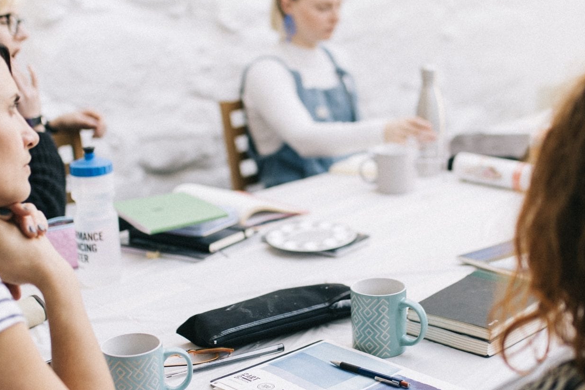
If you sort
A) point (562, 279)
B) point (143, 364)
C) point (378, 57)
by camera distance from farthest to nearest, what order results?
point (378, 57), point (143, 364), point (562, 279)

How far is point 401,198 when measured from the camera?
2.12 metres

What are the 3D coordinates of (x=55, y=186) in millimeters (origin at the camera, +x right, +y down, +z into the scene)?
(-463, -17, 1846)

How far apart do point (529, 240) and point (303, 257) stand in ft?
2.99

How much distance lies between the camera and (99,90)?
2910mm

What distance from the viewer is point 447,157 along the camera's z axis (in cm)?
240

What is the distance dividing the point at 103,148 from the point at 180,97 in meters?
0.33

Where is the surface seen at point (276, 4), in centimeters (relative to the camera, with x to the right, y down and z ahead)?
(-5, -58, 283)

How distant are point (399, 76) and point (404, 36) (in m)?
0.16

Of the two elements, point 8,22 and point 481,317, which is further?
point 8,22

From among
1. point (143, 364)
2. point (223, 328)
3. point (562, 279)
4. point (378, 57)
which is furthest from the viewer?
point (378, 57)

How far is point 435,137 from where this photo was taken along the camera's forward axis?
2.26m

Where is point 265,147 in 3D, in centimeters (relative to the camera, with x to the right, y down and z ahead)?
(-8, -14, 276)

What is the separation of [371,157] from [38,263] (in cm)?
132

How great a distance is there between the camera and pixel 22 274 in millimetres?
1146

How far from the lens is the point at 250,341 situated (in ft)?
4.50

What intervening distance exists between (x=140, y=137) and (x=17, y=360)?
2170mm

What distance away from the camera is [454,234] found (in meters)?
1.85

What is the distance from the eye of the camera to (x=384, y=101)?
3788mm

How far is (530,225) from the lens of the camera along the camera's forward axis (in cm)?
85

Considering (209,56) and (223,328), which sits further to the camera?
(209,56)

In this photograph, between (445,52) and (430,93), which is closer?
(430,93)

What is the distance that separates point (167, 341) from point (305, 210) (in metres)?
0.67
